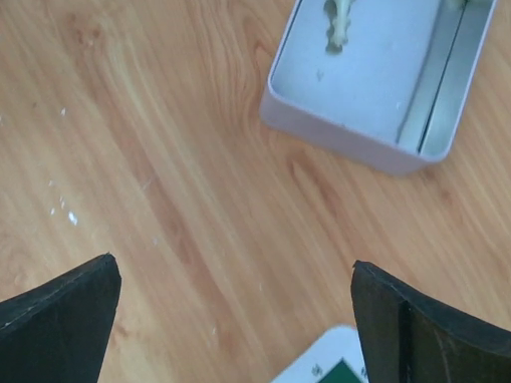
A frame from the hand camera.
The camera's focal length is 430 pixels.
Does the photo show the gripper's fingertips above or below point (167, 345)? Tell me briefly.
In the photo, the gripper's fingertips are above point (167, 345).
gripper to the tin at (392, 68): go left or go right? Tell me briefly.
Right, judging by the image.
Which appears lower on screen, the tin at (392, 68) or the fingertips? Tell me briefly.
In the shot, the fingertips appear lower than the tin at (392, 68).
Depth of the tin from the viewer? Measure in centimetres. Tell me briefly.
30.6 cm, roughly.
